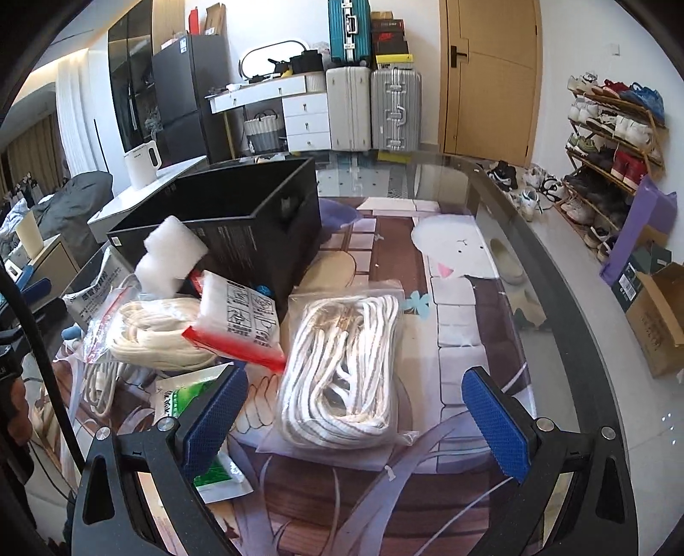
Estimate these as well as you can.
- closest between the spot at (285, 144) and the spot at (473, 211): The spot at (473, 211)
- dist the spot at (451, 374) to the spot at (557, 209): 1836 mm
- the spot at (557, 209) distance from lens: 1289 mm
- camera distance the spot at (538, 221) minus the spot at (451, 374): 1013 mm
- the spot at (380, 87) vs the spot at (316, 512) farther: The spot at (380, 87)
- the spot at (538, 221) to the spot at (316, 512) dist: 1572 mm
